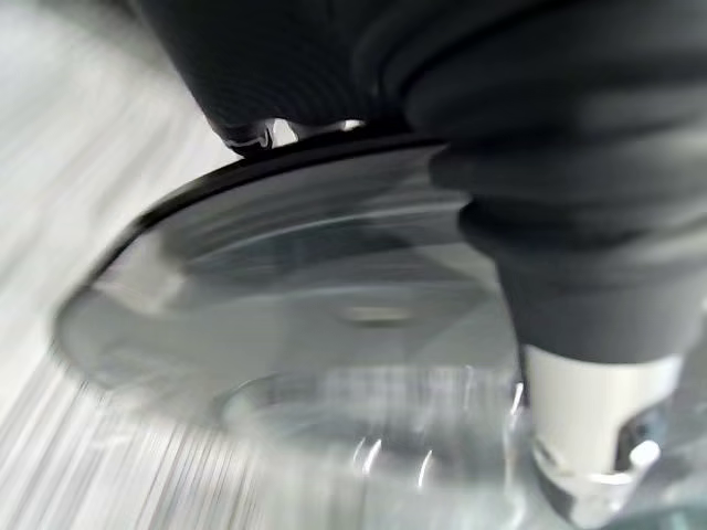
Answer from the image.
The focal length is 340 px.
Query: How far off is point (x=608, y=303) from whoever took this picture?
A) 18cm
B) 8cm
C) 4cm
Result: B
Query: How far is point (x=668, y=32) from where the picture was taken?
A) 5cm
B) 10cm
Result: A
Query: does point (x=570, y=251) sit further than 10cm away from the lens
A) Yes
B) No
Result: B
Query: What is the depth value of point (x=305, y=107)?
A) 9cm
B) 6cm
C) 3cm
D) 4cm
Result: A
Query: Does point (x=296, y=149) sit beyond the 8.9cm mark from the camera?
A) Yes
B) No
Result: A
